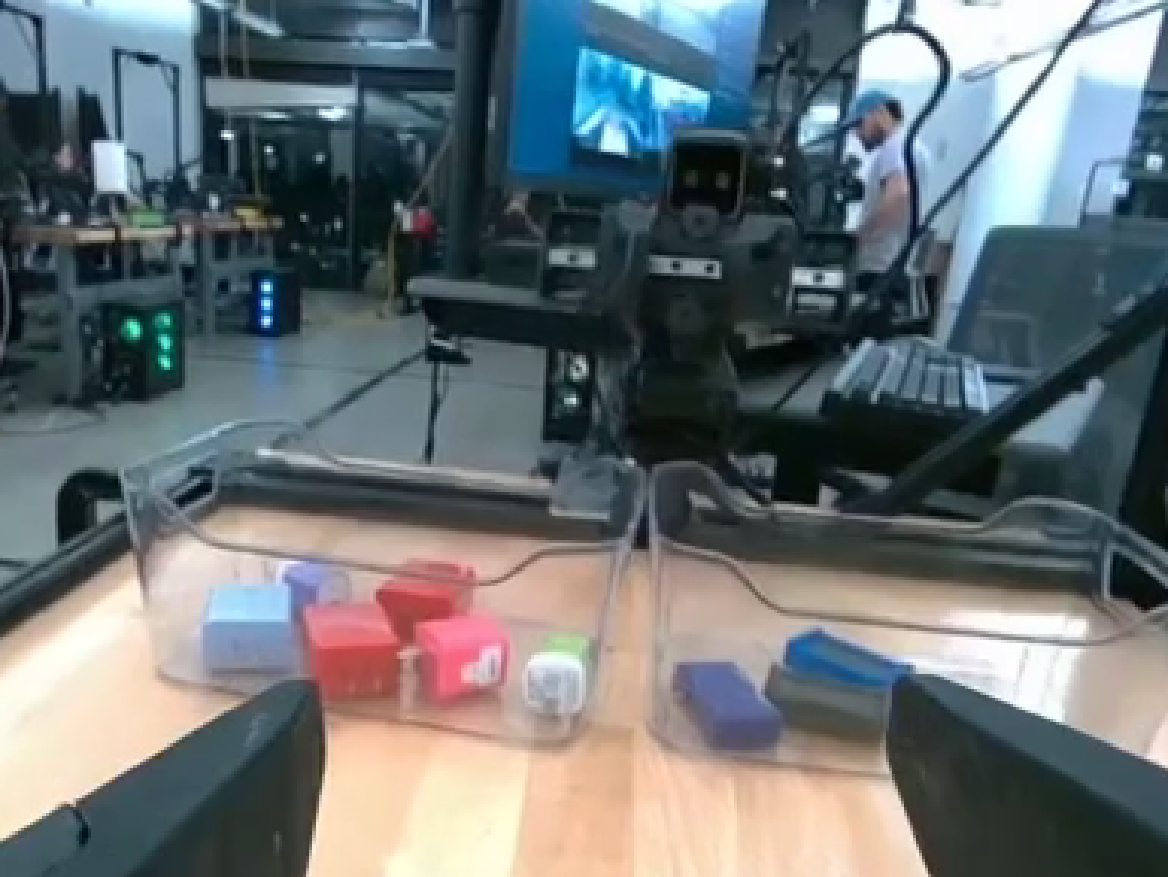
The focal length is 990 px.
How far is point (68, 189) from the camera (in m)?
4.792
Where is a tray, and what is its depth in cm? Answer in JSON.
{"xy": [438, 614], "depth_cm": 51.4}
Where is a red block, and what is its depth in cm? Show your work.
Position in the image: (344, 629)
Opposite edges: (307, 652), (398, 652)
Size in the image = 398 − 307 = 91 px
Actual size ≈ 4.4 cm
Depth = focal length × actual size / size in the image = 990 × 4.4 / 91 = 47.9 cm
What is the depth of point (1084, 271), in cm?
249.8
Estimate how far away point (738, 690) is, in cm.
45.7
